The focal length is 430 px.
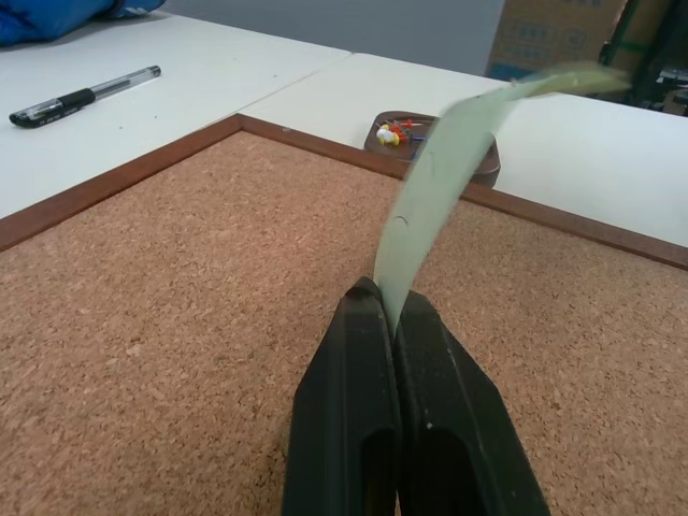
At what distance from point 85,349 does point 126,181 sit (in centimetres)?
10.5

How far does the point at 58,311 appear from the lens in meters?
0.140

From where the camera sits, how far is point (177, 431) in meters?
0.112

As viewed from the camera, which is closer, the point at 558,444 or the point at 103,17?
the point at 558,444

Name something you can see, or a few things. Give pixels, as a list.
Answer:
- pale green note (452, 161)
- dark reddish-brown tray (488, 159)

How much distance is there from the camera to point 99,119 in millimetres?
293

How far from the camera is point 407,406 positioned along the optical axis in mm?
62

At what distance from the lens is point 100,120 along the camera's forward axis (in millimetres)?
292

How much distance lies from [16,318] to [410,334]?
13.3cm

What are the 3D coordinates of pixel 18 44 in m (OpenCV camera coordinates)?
(-0.317, -0.211, 0.407)

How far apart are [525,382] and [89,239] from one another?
0.172 m

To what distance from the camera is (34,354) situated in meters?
0.126

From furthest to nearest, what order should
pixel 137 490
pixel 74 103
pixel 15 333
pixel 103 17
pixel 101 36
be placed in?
pixel 103 17 → pixel 101 36 → pixel 74 103 → pixel 15 333 → pixel 137 490

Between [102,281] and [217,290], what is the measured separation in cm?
4.2

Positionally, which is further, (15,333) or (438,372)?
(15,333)

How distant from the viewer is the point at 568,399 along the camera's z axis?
13.2cm

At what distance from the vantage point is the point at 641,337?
0.512 feet

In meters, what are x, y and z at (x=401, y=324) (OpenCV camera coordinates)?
(0.010, 0.011, 0.077)
